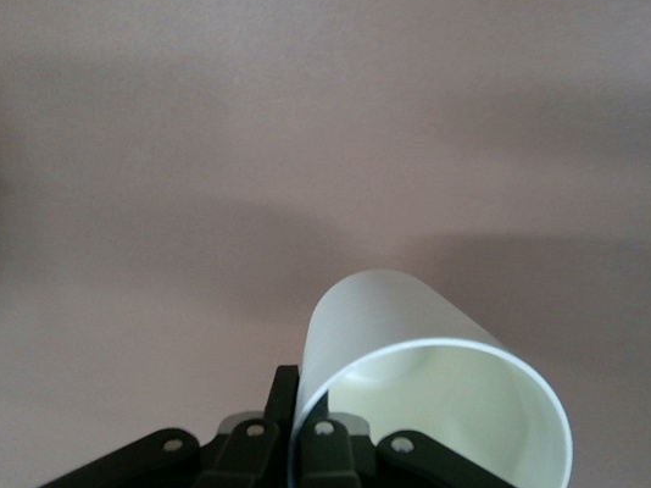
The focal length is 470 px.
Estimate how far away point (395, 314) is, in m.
0.15
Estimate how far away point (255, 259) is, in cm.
29.5
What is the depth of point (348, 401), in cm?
21.2
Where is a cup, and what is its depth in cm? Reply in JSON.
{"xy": [401, 360], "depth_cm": 22.3}
